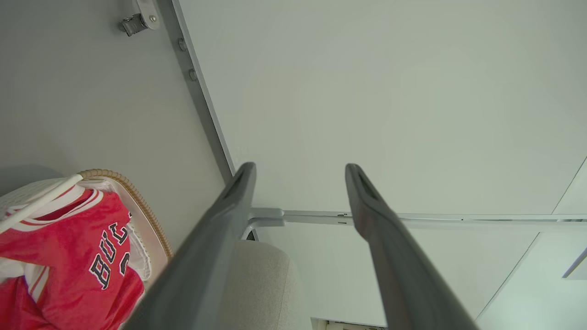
| the spot at pixel column 135, row 81/the spot at pixel column 203, row 131 farther from lens | spot at pixel column 203, row 131 |
| the spot at pixel column 401, row 120 farther than the spot at pixel column 68, row 84 by (centimeters) | 24.7 |
| true distance the spot at pixel column 68, row 84 to the spot at pixel column 516, row 233 (centimeters) | 132.7 |
| distance camera to the spot at pixel column 516, row 233 (centimeters) | 76.8 |
| closer to camera (the spot at pixel column 136, row 45 vs the spot at pixel column 295, row 241) | spot at pixel column 136, row 45 |
